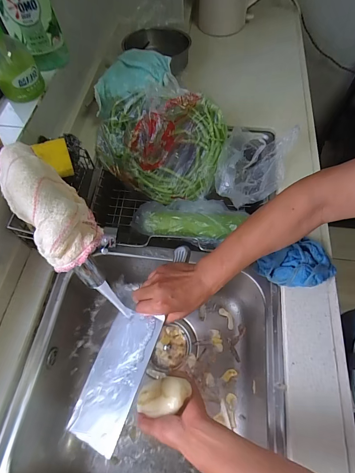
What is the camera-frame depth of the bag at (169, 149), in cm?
66.8
